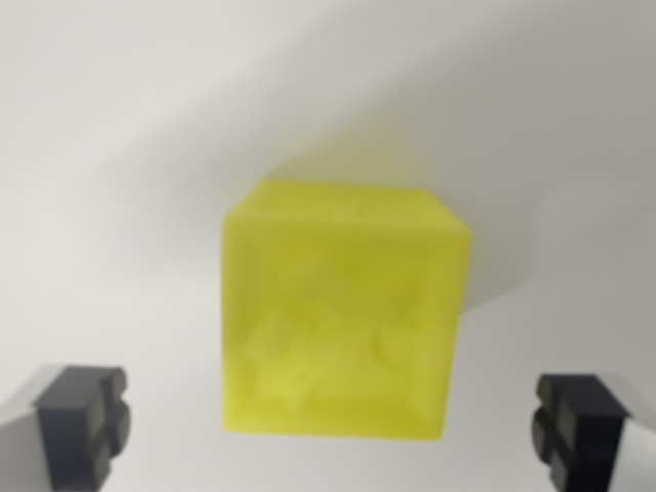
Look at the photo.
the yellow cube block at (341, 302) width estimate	5 cm
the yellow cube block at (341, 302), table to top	5 cm
